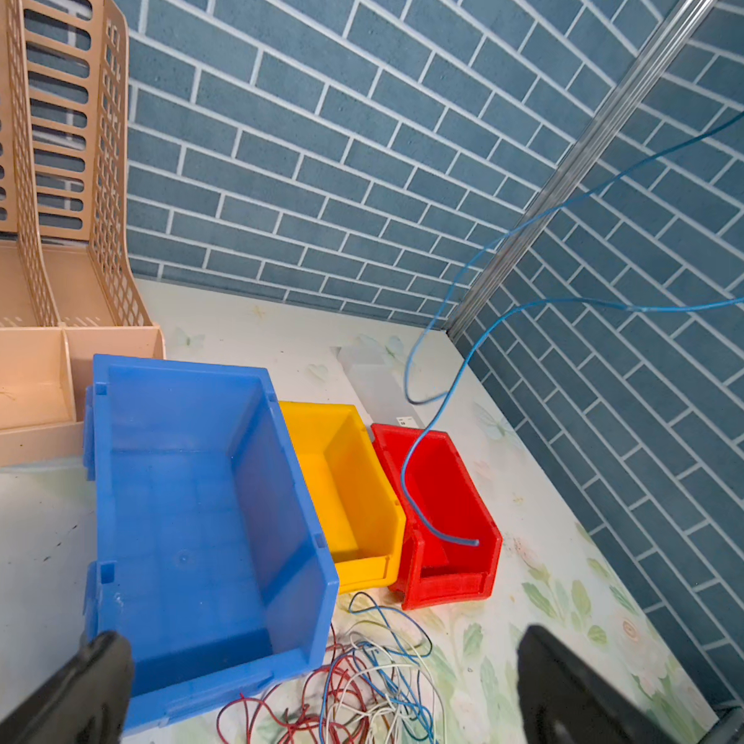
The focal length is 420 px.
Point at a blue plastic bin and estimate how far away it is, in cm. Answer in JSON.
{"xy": [212, 580], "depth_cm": 32.2}
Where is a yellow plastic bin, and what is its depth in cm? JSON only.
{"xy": [357, 504], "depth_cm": 45.5}
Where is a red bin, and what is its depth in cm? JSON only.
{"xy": [456, 577], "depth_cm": 43.0}
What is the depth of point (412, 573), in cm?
39.8
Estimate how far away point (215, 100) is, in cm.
50.0
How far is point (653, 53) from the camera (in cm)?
61.5
